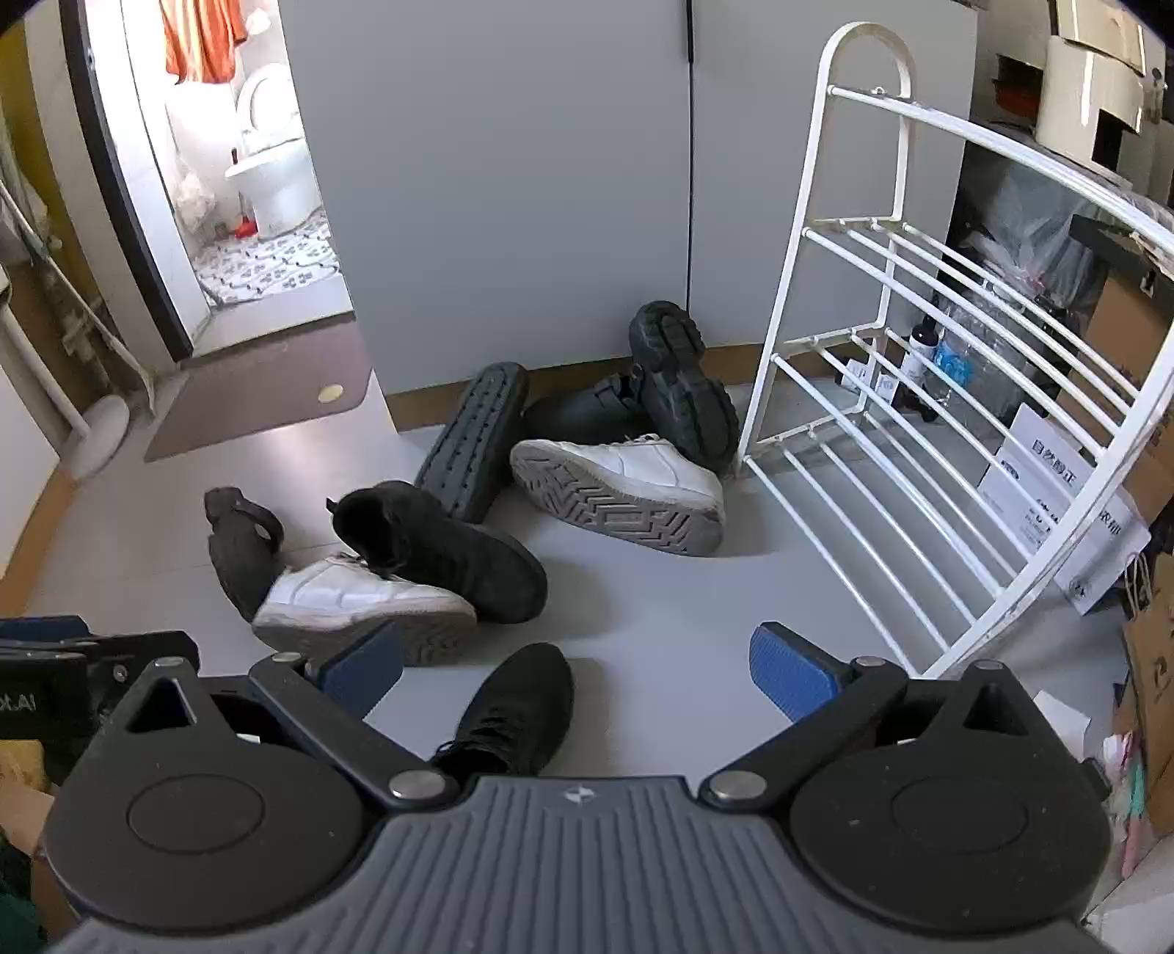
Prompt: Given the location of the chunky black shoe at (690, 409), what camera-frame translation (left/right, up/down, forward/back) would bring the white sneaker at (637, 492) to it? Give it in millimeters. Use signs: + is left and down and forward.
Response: [-79, -113, 61]

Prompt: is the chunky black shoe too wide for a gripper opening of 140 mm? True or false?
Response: False.

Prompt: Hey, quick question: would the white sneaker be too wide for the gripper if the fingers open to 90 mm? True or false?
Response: True.

